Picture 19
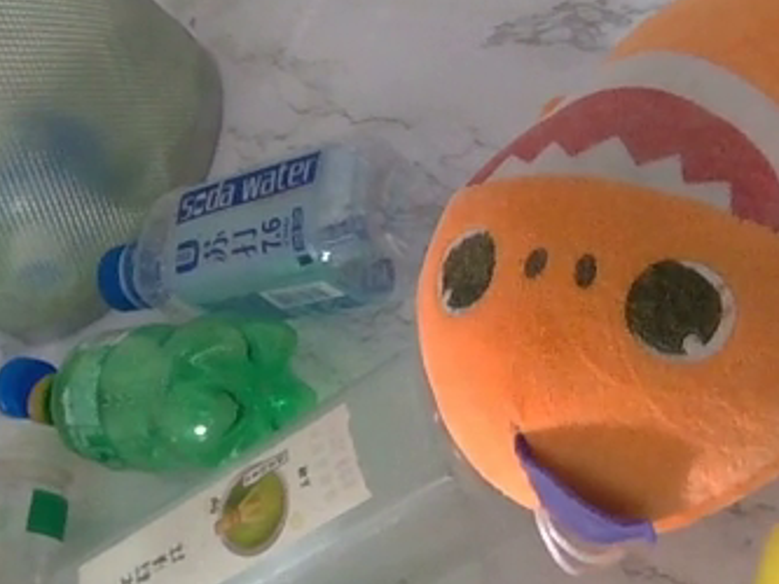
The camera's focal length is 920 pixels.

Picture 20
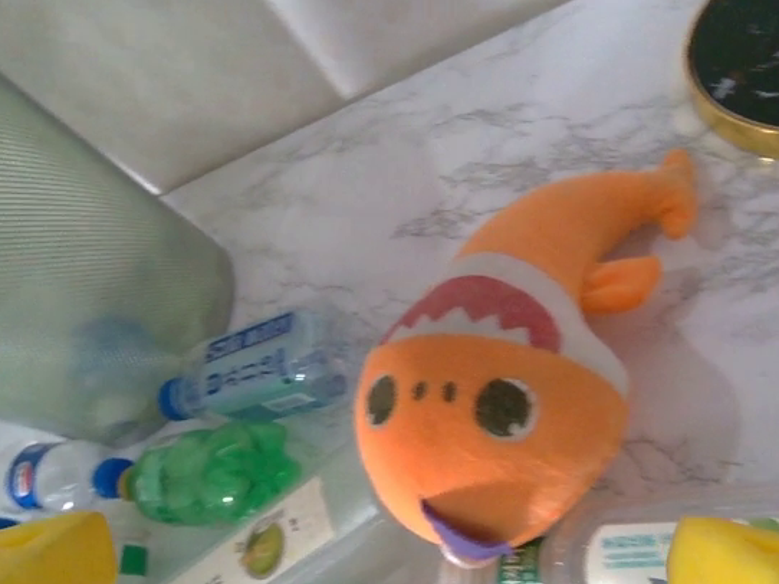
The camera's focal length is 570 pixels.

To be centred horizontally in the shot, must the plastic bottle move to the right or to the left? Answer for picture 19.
Right.
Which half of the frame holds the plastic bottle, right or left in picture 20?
Left.
